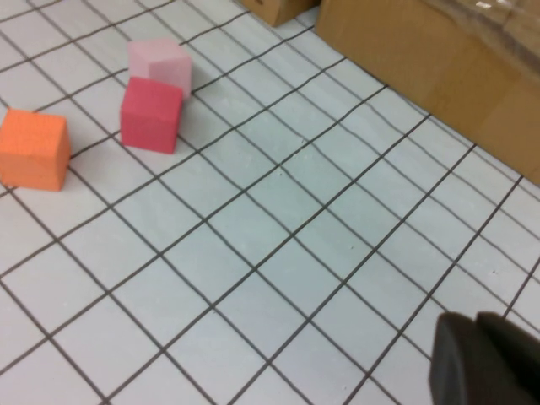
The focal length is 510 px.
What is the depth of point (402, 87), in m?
0.470
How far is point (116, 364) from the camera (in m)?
0.281
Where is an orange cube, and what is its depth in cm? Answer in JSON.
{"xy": [34, 150], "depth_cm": 30.4}
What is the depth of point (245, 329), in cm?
31.1
